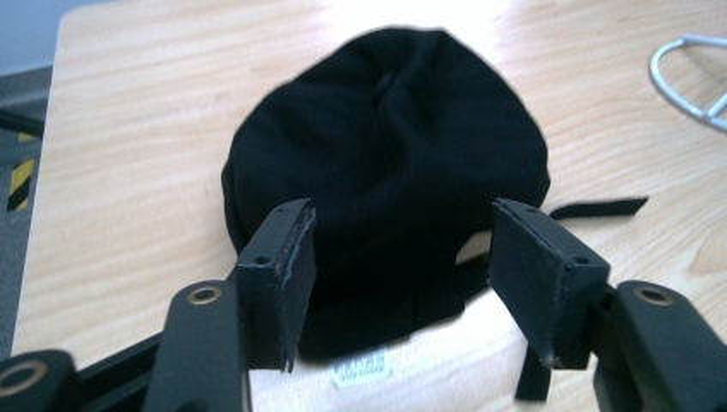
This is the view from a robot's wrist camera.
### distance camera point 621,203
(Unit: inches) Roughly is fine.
The depth of point 621,203 is 9 in.

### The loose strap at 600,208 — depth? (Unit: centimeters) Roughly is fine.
Relative to the camera, the loose strap at 600,208 sits at a depth of 23 cm.

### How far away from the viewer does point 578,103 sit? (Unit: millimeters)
The estimated depth of point 578,103 from the camera is 297 mm.

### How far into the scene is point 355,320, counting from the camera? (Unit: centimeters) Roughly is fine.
Seen from the camera, point 355,320 lies at a depth of 19 cm.

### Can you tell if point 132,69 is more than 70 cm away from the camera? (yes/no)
no

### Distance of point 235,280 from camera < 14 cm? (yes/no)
yes

